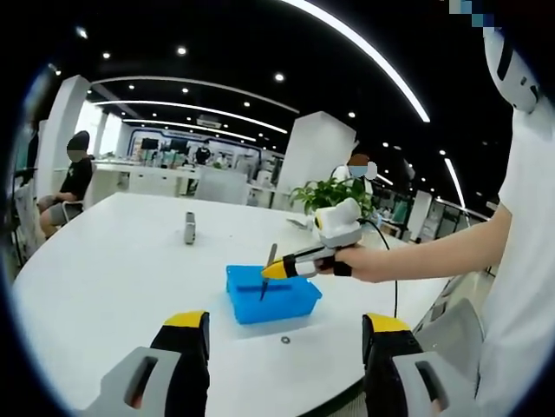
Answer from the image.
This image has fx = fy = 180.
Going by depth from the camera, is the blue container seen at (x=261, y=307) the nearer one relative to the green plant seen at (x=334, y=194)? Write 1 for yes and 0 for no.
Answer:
1
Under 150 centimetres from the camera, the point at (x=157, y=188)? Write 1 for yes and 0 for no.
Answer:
0
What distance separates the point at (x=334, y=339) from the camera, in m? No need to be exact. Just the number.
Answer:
0.29
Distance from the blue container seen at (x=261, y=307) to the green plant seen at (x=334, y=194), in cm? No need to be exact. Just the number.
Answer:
61
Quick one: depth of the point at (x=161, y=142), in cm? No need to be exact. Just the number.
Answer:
395
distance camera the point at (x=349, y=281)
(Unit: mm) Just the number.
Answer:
537
